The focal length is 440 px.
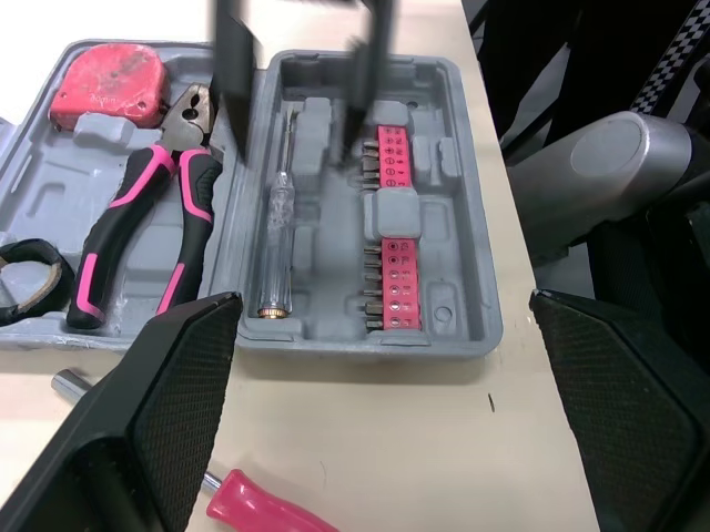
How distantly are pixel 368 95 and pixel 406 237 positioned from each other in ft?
0.27

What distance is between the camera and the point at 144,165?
223 mm

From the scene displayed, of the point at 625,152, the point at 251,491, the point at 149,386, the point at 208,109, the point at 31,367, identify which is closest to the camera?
the point at 149,386

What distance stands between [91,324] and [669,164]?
399 mm

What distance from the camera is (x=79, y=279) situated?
0.617 ft

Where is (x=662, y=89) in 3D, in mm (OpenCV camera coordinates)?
(567, -328, 790)

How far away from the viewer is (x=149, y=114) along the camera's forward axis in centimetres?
24.6

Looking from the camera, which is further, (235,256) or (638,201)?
(638,201)

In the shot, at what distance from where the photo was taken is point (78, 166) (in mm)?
230

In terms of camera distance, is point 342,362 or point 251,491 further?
point 342,362

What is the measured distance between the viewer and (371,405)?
18.2 centimetres

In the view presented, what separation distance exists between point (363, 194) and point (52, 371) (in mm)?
163

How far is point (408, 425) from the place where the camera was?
0.18 meters

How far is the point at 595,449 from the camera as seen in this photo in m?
0.08

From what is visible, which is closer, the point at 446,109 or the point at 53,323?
the point at 53,323

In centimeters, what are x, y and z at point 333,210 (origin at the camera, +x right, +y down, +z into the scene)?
(-1.1, -2.8, 21.9)

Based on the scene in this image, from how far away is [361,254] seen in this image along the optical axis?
208 mm

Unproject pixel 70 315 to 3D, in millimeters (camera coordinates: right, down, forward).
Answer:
(-120, 21, 181)

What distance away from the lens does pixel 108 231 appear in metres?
0.20

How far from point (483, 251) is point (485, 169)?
71 millimetres

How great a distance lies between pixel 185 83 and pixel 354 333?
7.79 inches

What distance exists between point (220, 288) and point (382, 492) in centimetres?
10.7

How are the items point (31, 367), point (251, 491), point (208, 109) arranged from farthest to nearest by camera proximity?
point (208, 109)
point (31, 367)
point (251, 491)
